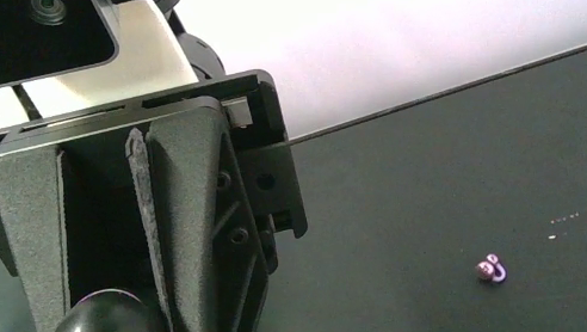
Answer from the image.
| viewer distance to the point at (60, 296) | 12.6 centimeters. |
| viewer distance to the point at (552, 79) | 69.0 centimeters. |
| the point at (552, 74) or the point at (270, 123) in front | The point at (270, 123). |
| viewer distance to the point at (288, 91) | 72.9 centimeters. |
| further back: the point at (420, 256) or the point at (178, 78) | The point at (420, 256). |
